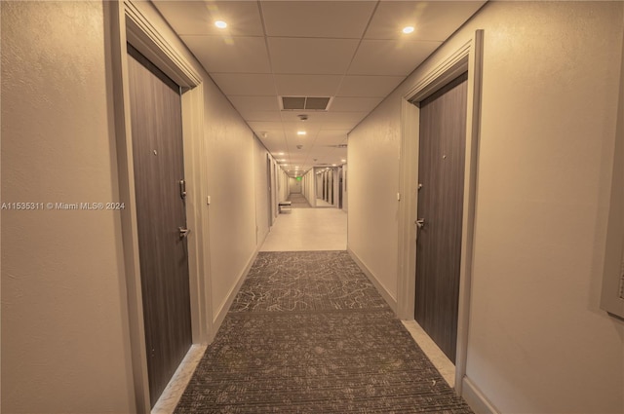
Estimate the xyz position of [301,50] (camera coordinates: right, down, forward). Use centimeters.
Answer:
(-8, -123, 190)

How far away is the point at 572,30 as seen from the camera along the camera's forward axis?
39.5 inches

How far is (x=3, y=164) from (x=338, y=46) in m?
1.93

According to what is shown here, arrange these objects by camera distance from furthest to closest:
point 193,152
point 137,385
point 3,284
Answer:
point 193,152
point 137,385
point 3,284

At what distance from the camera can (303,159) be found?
9.56 meters

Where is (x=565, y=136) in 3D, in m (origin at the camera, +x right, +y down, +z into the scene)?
(1.07, -0.30, 1.03)

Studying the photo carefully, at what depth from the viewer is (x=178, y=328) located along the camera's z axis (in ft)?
6.46

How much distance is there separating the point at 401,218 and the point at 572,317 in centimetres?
163

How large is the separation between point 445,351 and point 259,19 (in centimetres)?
290

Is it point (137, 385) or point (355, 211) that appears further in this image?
point (355, 211)

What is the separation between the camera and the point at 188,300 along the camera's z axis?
215 centimetres

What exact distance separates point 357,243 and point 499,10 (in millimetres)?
3612

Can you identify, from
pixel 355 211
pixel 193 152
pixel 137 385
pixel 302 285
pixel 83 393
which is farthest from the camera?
pixel 355 211

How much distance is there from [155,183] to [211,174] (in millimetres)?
708

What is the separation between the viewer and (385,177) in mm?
3062

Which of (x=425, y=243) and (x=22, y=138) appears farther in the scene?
(x=425, y=243)

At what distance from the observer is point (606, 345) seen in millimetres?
891

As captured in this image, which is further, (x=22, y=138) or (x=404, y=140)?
(x=404, y=140)

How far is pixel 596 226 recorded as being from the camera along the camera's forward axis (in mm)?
917

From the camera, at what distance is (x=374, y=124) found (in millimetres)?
3451

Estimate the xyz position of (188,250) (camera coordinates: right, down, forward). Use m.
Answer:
(-1.08, 0.38, 2.12)

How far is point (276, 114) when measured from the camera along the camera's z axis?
3.63 m

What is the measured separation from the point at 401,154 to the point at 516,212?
1416mm
